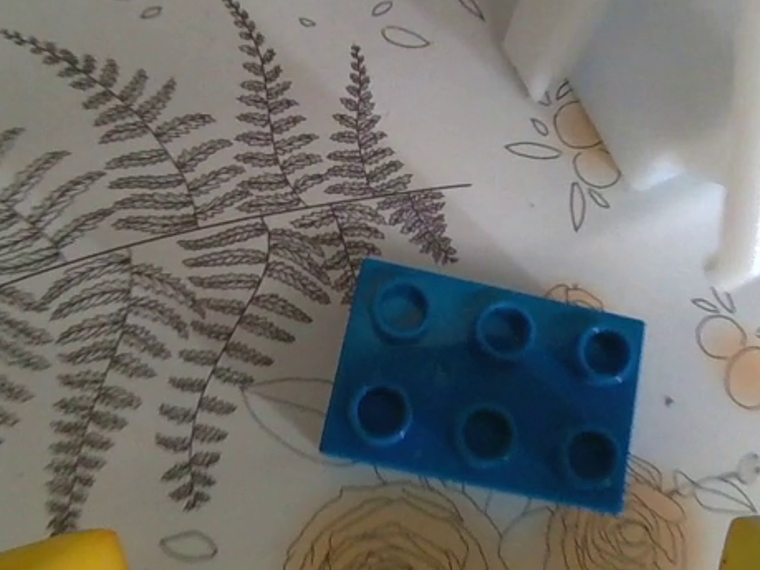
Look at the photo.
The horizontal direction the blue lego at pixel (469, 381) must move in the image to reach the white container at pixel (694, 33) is right.
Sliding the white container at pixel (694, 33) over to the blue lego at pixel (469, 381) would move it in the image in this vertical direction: down.
